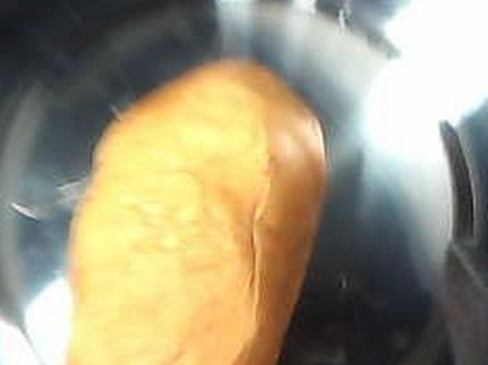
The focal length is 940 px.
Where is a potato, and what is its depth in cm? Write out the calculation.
Position in the image: (191, 235)
Opposite edges: (75, 225), (298, 289)
Size in the image = √((298 - 75)² + (289 - 225)²) = 232 px
True size ≈ 5.1 cm
Distance from the camera = focal length × true size / size in the image = 940 × 5.1 / 232 = 20.7 cm
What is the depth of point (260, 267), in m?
0.193
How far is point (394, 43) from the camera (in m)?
0.260
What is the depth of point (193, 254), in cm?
19.2
